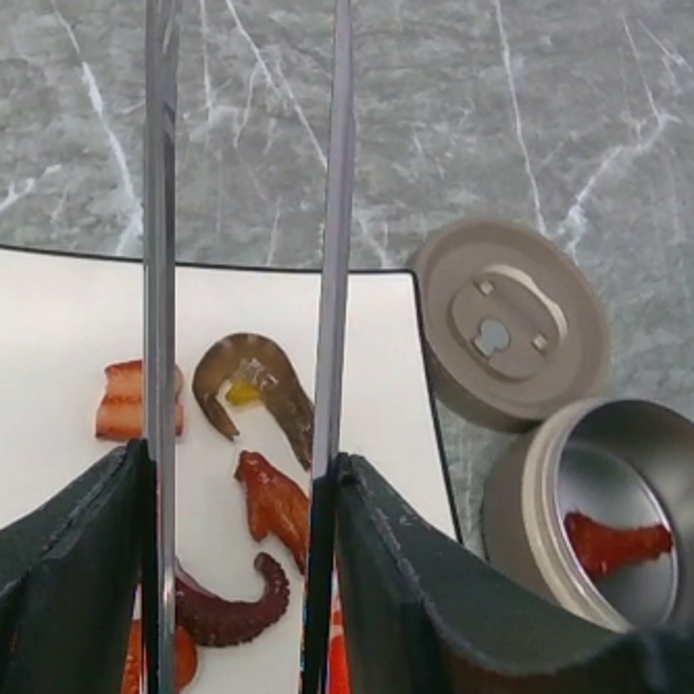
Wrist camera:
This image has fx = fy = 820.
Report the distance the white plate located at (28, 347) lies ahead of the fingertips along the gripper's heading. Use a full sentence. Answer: For the fingertips to be even with the white plate located at (28, 347), the arm must advance 12.8 cm.
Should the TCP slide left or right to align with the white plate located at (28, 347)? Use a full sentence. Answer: Measured against the claw, the white plate located at (28, 347) lies left.
